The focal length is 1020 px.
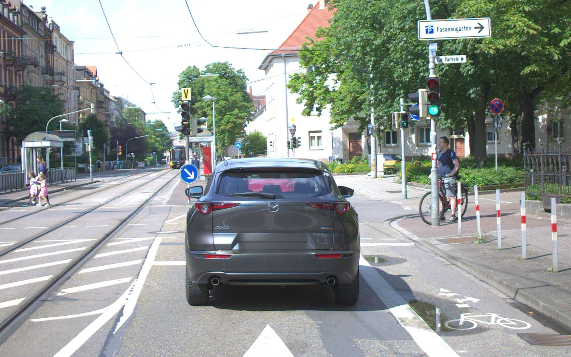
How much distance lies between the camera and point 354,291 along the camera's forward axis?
10.0 m

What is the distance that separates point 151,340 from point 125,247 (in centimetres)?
849

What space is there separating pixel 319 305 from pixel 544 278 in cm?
340

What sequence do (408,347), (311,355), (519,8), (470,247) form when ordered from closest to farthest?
1. (311,355)
2. (408,347)
3. (470,247)
4. (519,8)

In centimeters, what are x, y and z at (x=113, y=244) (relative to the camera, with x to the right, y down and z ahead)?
(-295, 119, 1772)

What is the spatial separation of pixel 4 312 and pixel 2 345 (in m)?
1.89

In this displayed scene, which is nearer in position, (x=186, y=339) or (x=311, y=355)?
(x=311, y=355)

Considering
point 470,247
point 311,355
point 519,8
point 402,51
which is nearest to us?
point 311,355

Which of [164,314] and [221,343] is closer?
[221,343]

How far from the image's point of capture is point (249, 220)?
9681 mm

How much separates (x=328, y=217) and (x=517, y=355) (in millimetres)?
2381

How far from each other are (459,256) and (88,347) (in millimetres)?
7957

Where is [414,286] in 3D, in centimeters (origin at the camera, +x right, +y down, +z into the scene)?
(158, 134, 1233)

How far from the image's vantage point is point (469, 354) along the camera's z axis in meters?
8.12

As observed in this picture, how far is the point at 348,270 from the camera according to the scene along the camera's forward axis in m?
9.68

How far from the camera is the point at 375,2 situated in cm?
4082

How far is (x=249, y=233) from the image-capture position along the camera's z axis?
971cm

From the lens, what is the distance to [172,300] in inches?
426

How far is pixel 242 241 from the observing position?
9678 mm

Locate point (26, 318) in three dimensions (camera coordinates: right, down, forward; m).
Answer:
(-2.46, 1.36, 9.73)

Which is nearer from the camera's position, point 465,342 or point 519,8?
point 465,342

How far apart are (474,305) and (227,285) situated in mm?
2633

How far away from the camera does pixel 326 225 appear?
974 cm
